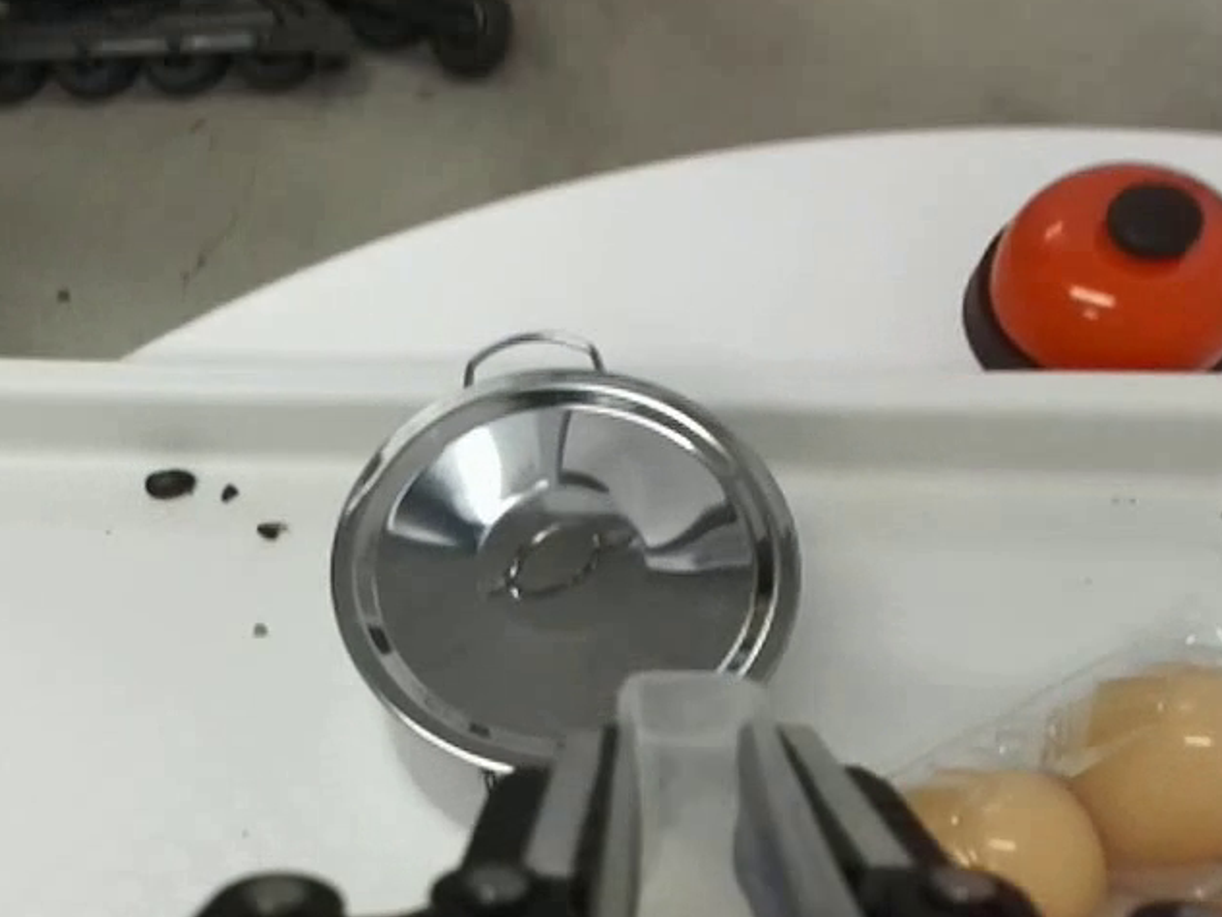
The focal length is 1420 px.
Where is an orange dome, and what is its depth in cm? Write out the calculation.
Position in the image: (1128, 271)
Endpoints: (1121, 369), (1124, 162)
Size in the image = sqrt((1124 - 1121)^2 + (369 - 162)^2) = 207 px
Physical size ≈ 5.5 cm
Depth = focal length * physical size / size in the image = 1420 * 5.5 / 207 = 37.7 cm
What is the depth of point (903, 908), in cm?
12.6
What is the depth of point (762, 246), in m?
0.419
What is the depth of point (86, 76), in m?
1.440
